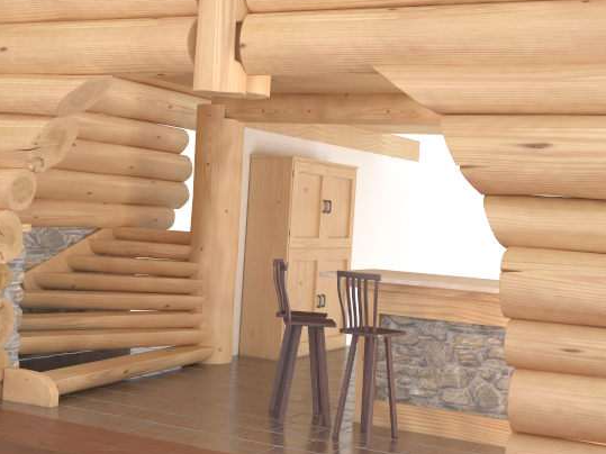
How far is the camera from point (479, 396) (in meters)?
8.07

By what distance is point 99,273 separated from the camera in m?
11.1

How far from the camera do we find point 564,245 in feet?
20.3

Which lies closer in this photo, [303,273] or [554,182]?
[554,182]

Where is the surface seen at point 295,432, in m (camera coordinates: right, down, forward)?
(-0.06, 1.64, 7.99)

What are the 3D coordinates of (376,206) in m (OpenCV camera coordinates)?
(1.13, -0.32, 15.40)

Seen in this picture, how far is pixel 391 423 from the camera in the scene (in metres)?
8.01

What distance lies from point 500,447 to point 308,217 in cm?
491

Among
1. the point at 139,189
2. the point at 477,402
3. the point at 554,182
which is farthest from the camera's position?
the point at 139,189

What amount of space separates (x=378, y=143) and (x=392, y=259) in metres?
2.01

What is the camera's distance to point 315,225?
12.4m

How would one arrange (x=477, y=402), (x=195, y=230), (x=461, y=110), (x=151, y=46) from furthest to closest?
1. (x=195, y=230)
2. (x=477, y=402)
3. (x=151, y=46)
4. (x=461, y=110)

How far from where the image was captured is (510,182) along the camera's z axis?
6227mm

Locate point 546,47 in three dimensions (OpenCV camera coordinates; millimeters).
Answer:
(1510, -1110, 6162)

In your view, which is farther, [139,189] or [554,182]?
[139,189]

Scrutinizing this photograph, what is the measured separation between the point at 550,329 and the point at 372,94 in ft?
15.5

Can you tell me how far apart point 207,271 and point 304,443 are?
3883mm

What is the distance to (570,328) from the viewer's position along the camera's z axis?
6109 millimetres

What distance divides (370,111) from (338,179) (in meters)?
2.61

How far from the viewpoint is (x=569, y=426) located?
6.03m

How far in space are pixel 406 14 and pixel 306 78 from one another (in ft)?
9.68

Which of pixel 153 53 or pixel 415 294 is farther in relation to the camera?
pixel 415 294

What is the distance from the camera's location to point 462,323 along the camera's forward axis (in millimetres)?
8140
